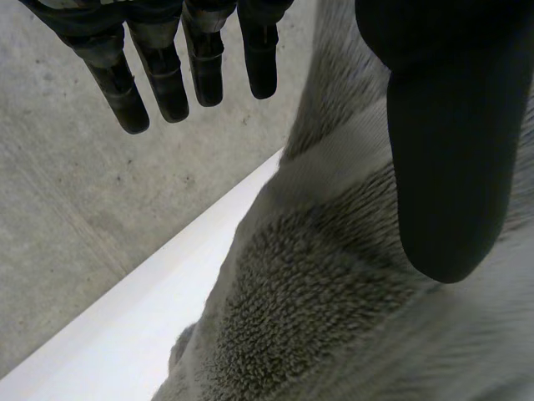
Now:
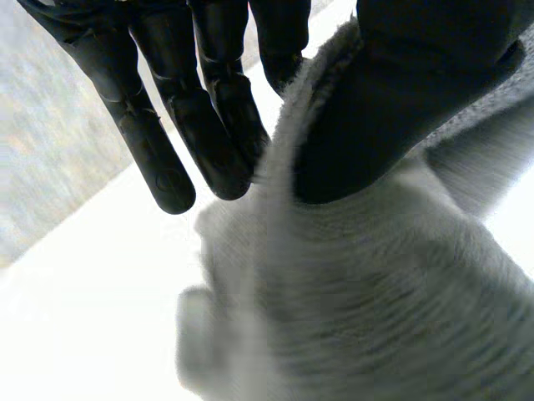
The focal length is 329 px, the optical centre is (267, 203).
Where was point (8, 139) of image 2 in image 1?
out of view
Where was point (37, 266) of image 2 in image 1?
out of view
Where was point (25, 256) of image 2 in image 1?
out of view
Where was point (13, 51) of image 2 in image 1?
out of view
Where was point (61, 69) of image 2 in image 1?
out of view
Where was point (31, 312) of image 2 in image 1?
out of view
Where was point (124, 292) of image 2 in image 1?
out of view
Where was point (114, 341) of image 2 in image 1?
out of view
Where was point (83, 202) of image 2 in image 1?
out of view
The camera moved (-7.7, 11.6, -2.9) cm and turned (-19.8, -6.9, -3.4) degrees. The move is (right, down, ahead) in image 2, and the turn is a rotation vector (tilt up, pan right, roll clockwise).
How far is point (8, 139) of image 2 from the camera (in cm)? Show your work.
In image 1: out of view, so can't triangulate
Estimated depth ≈ 52.7 cm
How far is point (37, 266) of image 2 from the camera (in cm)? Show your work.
In image 1: out of view, so can't triangulate
Estimated depth ≈ 50.1 cm
